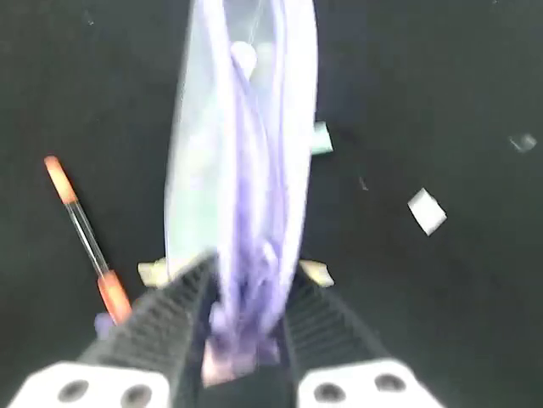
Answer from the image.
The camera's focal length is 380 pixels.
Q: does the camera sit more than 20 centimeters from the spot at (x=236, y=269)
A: no
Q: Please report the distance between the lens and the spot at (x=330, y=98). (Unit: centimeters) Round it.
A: ~32 centimeters
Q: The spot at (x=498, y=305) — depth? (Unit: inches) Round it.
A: ~12 inches
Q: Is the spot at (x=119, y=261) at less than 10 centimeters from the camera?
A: no
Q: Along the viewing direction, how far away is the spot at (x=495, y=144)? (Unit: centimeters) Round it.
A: ~33 centimeters
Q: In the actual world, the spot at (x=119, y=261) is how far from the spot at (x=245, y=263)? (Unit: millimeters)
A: ~209 millimeters
